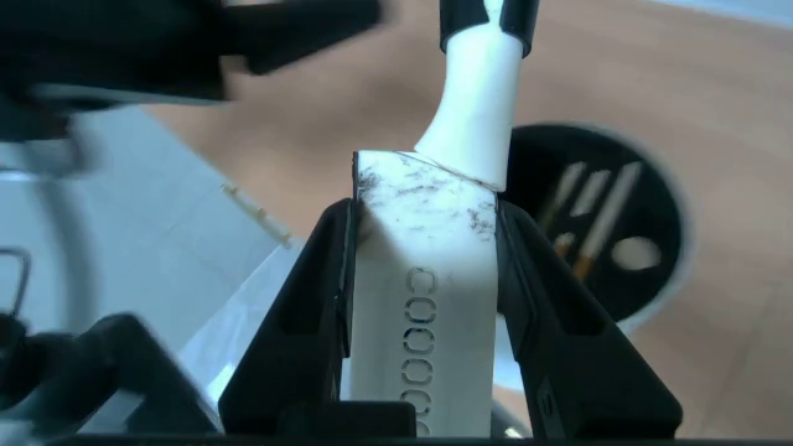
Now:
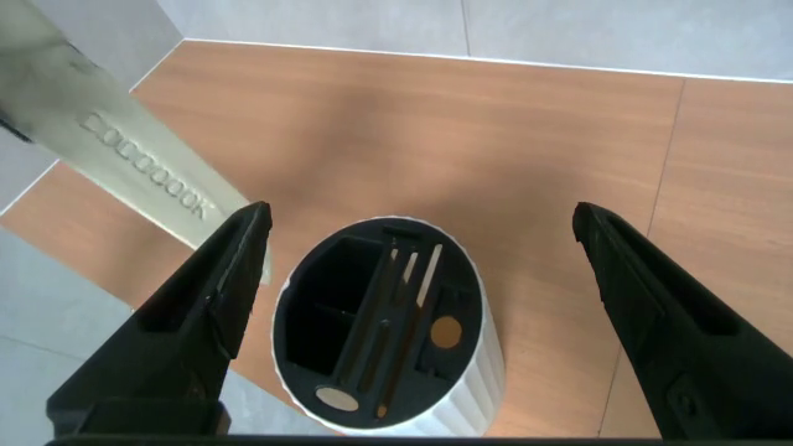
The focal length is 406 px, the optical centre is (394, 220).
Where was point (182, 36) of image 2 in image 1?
out of view
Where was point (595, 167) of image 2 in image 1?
[764, 138]
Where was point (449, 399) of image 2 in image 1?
[635, 324]
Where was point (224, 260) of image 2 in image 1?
on the gripper
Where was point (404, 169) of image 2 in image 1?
[533, 98]
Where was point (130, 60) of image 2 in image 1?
out of view
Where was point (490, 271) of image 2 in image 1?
hidden
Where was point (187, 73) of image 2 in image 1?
out of view
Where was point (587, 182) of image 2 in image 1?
[751, 153]
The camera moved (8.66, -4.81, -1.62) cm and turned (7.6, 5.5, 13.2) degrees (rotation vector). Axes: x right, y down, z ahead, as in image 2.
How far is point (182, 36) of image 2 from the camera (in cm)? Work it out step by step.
Same point in image 1: out of view, so can't triangulate
Depth ≈ 101.0 cm
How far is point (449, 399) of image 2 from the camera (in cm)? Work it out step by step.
Same point in image 1: (635, 324)
Lens distortion: small
Without the rotation = (635, 324) rotated by (-7.6, -5.5, -13.2) degrees = (615, 323)
Parallax in x = 615 - 449 = 166 px
Pixels from centre = 615 - 394 = 221 px
Depth = (focal length × move right - pixels from centre × move ahead) / parallax = (406 × 8.66 - 221 × (-1.62)) / 166 = (3515.96 - (-358.02)) / 166 = 3873.98 / 166 = 23.3 cm
